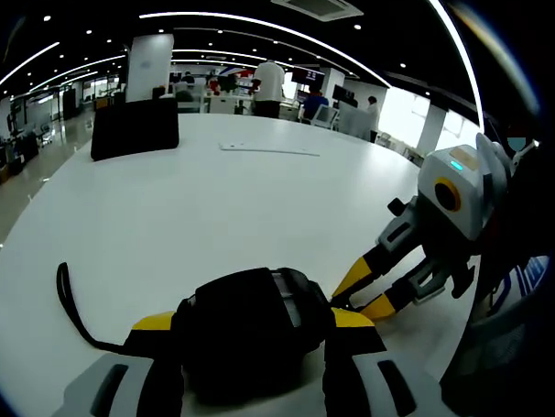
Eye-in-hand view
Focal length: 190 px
| point x=154, y=156 rearward offset from point x=413, y=290 (cm) | 22.0 |
| point x=145, y=89 vs point x=408, y=317 nearer | point x=408, y=317 |
| point x=279, y=71 depth (from camera) (cm) | 253.0 |
| est. distance point x=145, y=89 to point x=154, y=156 (cm) | 521.3 |
| point x=256, y=170/point x=379, y=153 closer to camera | point x=256, y=170 |
| point-to-point distance point x=379, y=153–point x=413, y=290 (cm) | 108.9 |
| spatial distance point x=256, y=170 to point x=408, y=317 (cm) | 35.2 |
